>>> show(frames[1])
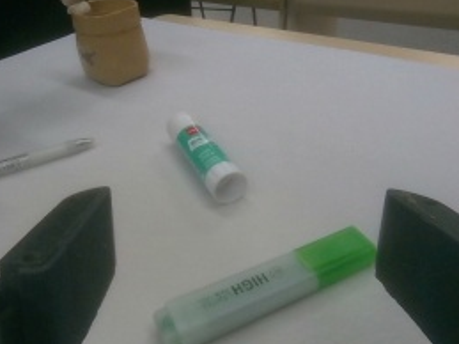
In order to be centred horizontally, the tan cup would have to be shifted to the right.
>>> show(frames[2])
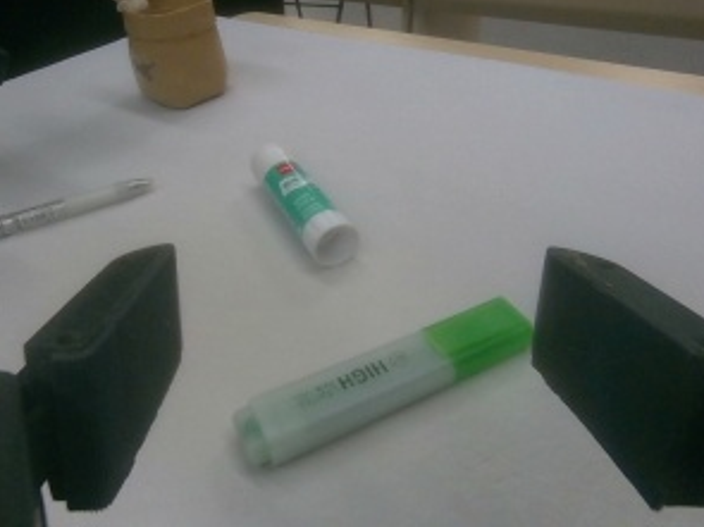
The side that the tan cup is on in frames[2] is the left.
